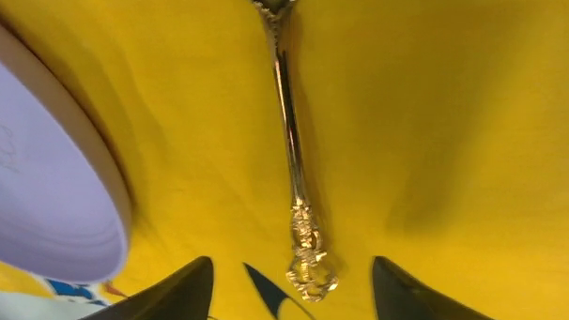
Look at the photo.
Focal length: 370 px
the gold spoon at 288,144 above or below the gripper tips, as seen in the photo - above
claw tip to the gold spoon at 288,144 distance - 5cm
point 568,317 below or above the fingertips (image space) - below
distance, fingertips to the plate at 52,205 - 17cm
